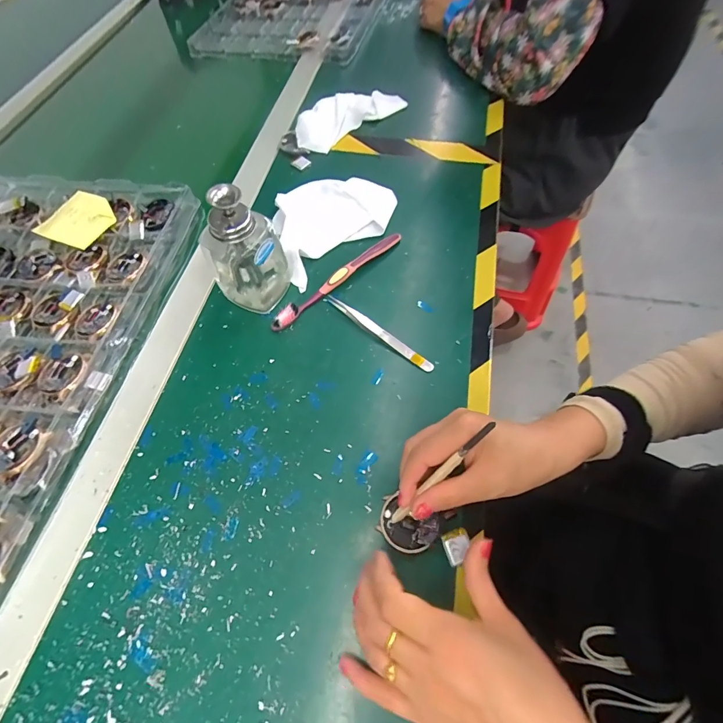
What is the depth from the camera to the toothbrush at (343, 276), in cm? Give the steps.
Edge pixels: (271, 329), (397, 234)
Real span parallel to the image plane ≈ 16.9 cm
Apparent span = √((397 - 271)² + (329 - 234)²) = 158 px
Focal length ≈ 380 px
Distance = focal length × real span / apparent span = 380 × 16.9 / 158 = 40.6 cm
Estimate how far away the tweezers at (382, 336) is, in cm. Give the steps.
Edge pixels: (327, 296), (432, 371)
Real span parallel to the image plane ≈ 12.7 cm
Apparent span = √((432 - 327)² + (371 - 296)²) = 129 px
Distance = focal length × real span / apparent span = 380 × 12.7 / 129 = 37.4 cm
